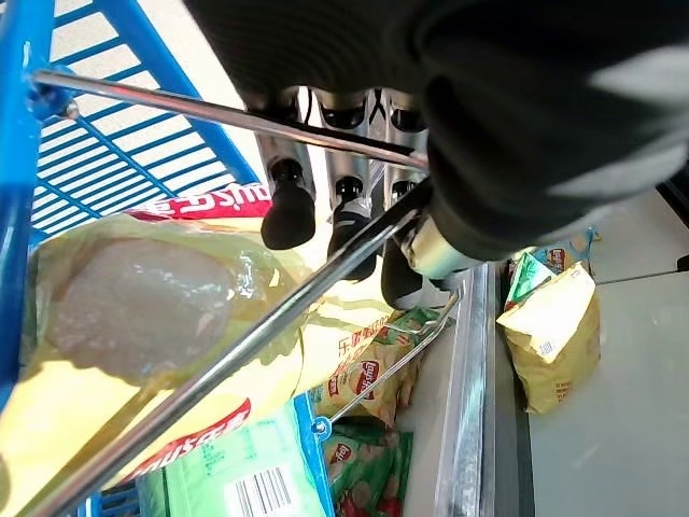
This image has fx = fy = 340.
In this picture, how far from the camera is point 218,359? Tell me briefly.
=> Measured from the camera, point 218,359 is 3.5 inches away.
Let me know the depth of point 301,124. Tell me briefly.
=> The depth at point 301,124 is 3.7 inches.
I'd like to know how much farther point 546,351 is than point 325,284 from where the camera is. Answer in a sentence.
=> Compared with point 325,284, point 546,351 is farther from the lens by 18.0 inches.
Would point 79,338 be more than 3.8 inches from the camera in this shot?
=> yes
Let me know the depth of point 103,236. Tell me briefly.
=> The depth of point 103,236 is 5.1 inches.
Could you check if point 121,317 is closer to the camera than 8.4 inches?
=> yes
